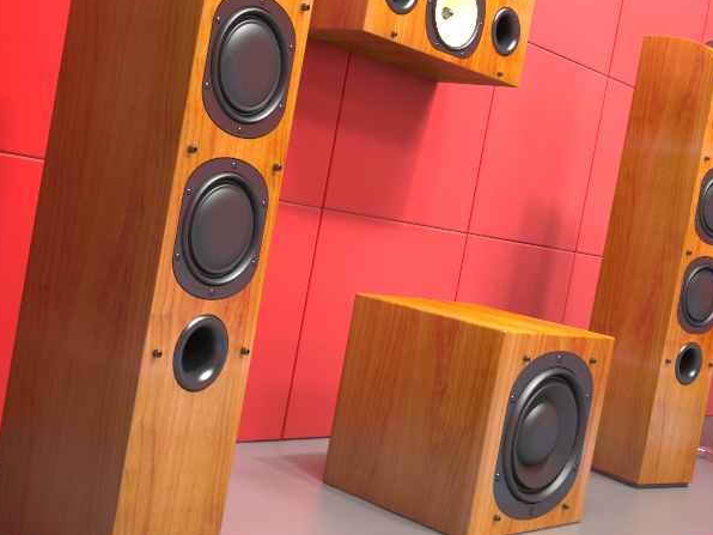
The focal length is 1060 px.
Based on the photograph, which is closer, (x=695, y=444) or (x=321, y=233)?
(x=321, y=233)

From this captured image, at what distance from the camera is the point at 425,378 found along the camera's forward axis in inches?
72.2

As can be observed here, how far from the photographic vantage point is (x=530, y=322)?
1.99 m

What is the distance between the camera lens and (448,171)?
251 centimetres

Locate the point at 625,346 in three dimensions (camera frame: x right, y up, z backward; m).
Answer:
(0.63, -0.18, -2.44)

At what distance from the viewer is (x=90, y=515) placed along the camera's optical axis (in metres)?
1.32

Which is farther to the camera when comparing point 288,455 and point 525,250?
point 525,250

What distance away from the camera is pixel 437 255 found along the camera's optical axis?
8.31 ft

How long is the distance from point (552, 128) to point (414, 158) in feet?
1.78

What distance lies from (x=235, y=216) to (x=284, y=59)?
219 millimetres

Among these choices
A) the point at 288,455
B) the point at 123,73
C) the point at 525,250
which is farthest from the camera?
the point at 525,250

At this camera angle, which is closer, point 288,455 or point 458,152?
point 288,455

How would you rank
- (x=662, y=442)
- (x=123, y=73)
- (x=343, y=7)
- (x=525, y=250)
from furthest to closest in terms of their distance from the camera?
(x=525, y=250), (x=662, y=442), (x=343, y=7), (x=123, y=73)

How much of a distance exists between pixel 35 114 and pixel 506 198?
130 centimetres

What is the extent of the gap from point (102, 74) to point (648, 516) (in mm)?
1424

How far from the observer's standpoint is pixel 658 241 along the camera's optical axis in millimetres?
2397

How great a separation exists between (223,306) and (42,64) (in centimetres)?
62

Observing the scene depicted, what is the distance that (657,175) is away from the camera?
2420mm

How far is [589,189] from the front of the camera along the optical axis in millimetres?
2957

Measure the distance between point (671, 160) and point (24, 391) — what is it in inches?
61.9

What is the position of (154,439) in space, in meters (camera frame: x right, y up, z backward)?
(-0.25, -0.21, -1.33)

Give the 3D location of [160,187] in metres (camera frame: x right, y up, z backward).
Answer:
(-0.23, 0.10, -1.28)

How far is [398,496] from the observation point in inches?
73.0
